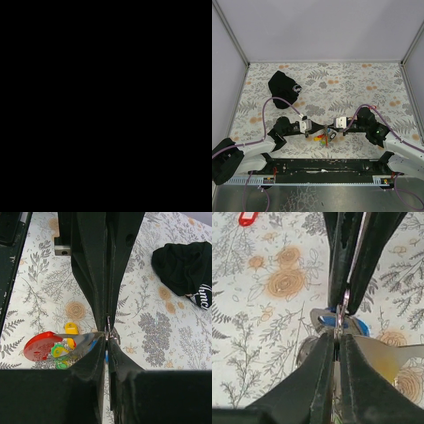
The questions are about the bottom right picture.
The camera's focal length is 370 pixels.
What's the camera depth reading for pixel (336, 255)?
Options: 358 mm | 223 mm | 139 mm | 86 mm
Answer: 139 mm
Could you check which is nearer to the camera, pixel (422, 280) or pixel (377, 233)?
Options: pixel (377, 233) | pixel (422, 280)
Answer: pixel (377, 233)
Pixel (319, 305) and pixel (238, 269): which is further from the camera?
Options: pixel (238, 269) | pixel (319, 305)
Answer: pixel (238, 269)
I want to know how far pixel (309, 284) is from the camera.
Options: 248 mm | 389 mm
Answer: 389 mm
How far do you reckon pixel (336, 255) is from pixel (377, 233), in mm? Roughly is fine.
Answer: 18 mm
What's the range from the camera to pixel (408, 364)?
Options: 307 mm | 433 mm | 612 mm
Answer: 307 mm
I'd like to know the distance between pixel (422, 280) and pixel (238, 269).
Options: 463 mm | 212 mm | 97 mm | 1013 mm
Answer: 212 mm
